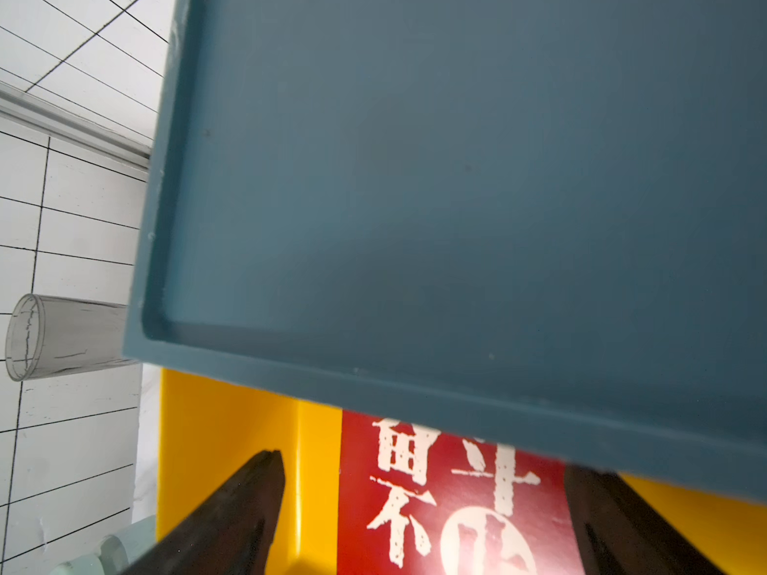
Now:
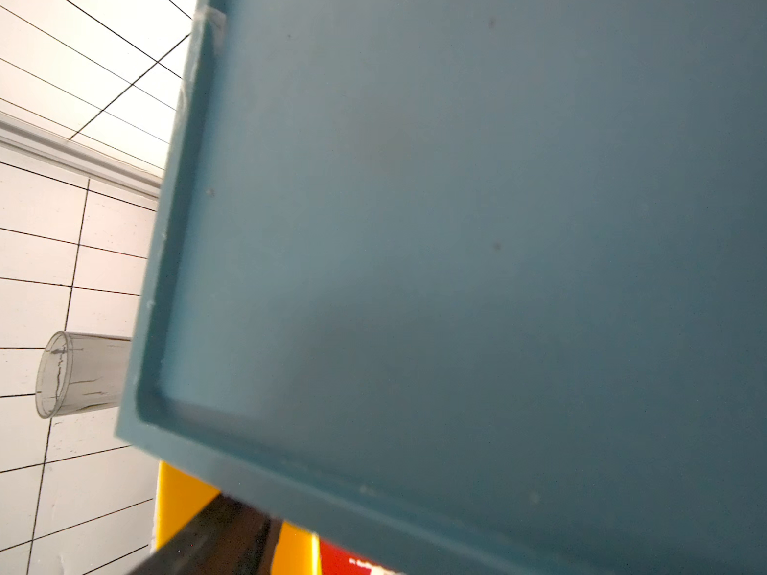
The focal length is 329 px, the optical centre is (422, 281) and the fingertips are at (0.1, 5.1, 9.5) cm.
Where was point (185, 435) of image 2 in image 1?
[193, 345]
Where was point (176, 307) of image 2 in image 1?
[176, 238]
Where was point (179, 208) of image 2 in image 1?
[176, 146]
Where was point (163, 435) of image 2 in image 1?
[172, 348]
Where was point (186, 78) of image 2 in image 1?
[177, 19]
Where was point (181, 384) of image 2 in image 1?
[185, 308]
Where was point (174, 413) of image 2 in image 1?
[179, 332]
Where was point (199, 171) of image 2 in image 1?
[194, 112]
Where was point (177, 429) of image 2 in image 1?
[185, 342]
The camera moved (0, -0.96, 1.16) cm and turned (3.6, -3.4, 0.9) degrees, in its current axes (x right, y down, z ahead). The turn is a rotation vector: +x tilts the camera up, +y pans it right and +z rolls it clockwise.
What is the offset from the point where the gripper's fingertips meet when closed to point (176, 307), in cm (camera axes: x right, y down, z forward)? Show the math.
Match in image 1: (176, 238)
Lens distortion: small, but non-square pixels can throw off triangulation
Depth ≈ 9.2 cm
Right of the camera = (x - centre x) * depth / focal length = (176 - 422) * 9.2 / 329 = -6.9 cm
Down from the camera = (y - centre y) * depth / focal length = (307 - 281) * 9.2 / 329 = 0.7 cm
From the fingertips = (right, down, depth) - fingertips = (-6.9, 0.7, 9.2) - (0.1, 5.1, 9.5) = (-7.0, -4.4, -0.3) cm
Between the fingers? no
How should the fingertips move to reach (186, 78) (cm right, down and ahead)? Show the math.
Match in image 1: (177, 19)
Lens distortion: small
Corrected for the turn = (177, 19) rotated by (-3.6, 3.4, -0.9) degrees = (212, 64)
Disparity in x = 212 - 186 = 26 px
Pixels from centre = 212 - 422 = -210 px
Depth = (focal length * move right - pixels from centre * move ahead) / disparity = (329 * 0 - (-210) * 1.16) / 26 = (0 - (-243.6)) / 26 = 243.6 / 26 = 9.4 cm
Right of the camera ≈ -6.7 cm
Down from the camera ≈ -5.4 cm
From the fingertips = (right, down, depth) - fingertips = (-6.7, -5.4, 9.4) - (0.1, 5.1, 9.5) = (-6.8, -10.5, -0.1) cm
Between the fingers? no
